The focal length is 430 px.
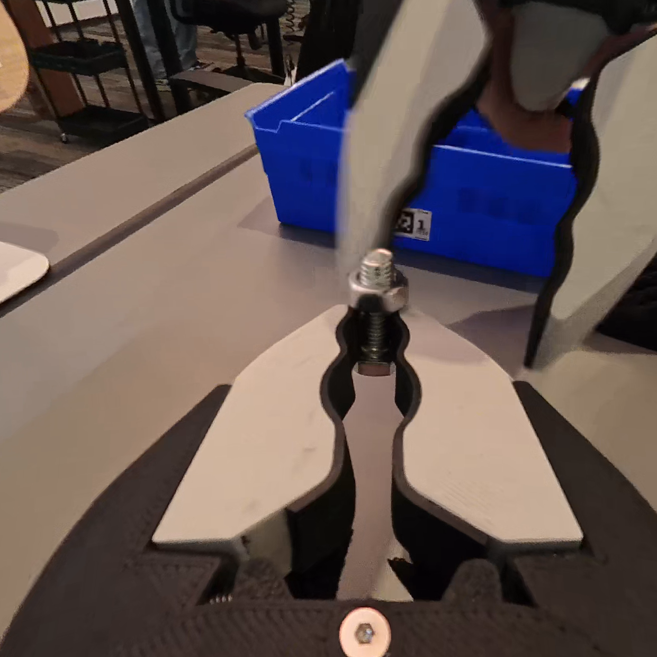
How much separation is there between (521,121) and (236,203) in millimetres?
359

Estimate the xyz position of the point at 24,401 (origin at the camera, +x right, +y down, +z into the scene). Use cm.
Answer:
(-18.5, 4.6, 29.0)

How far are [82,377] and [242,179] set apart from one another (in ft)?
0.985

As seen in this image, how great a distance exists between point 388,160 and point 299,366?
0.210 ft

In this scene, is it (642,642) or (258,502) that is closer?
(642,642)

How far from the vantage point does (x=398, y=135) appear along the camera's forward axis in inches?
4.66

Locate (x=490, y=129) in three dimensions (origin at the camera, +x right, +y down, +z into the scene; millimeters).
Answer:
(187, -224, 467)

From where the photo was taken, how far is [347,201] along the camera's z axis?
0.128 m

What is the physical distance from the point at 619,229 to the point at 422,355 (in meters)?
0.061

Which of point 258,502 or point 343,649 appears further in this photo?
point 258,502

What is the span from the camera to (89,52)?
2.207 meters

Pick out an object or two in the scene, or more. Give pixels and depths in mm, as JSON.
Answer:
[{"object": "bolt", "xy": [375, 339], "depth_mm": 124}]

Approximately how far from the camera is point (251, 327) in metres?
0.329

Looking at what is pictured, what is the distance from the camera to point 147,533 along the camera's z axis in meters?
0.068

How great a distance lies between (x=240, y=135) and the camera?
2.005ft

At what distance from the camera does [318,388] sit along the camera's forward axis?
93 millimetres

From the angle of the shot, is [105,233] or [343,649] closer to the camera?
[343,649]

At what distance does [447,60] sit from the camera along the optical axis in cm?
11.2
